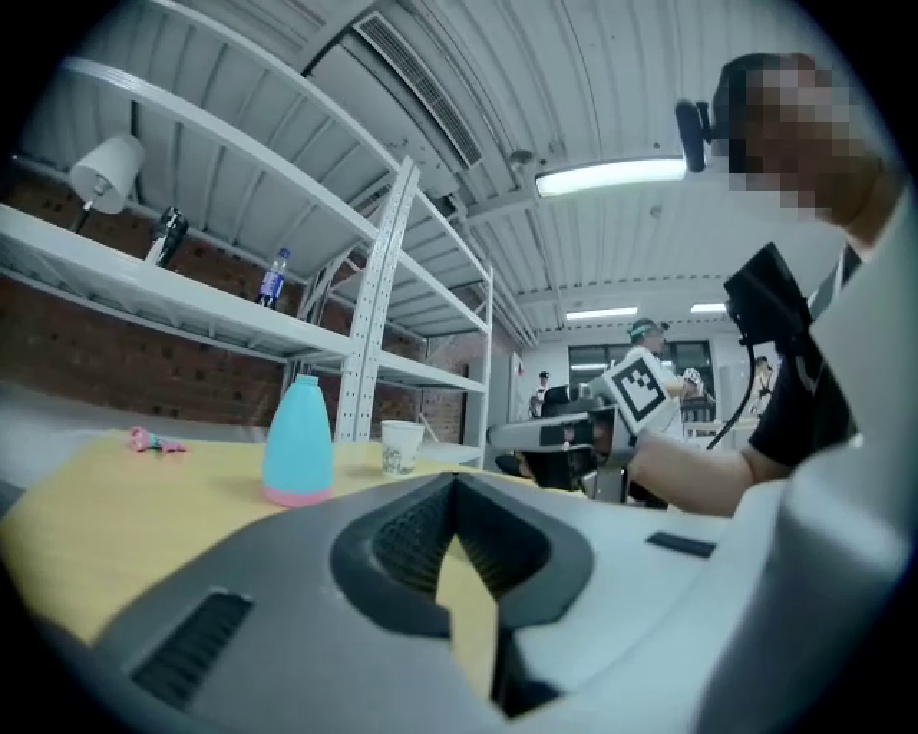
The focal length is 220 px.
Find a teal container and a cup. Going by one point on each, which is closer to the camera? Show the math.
Teal container: pixel (297, 449), depth ≈ 19.0 cm
Cup: pixel (403, 436), depth ≈ 34.1 cm
Comparison: 19.0 < 34.1
Closer to the camera: teal container
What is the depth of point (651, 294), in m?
2.56
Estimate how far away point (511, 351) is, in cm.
440.6
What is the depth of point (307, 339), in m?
0.48
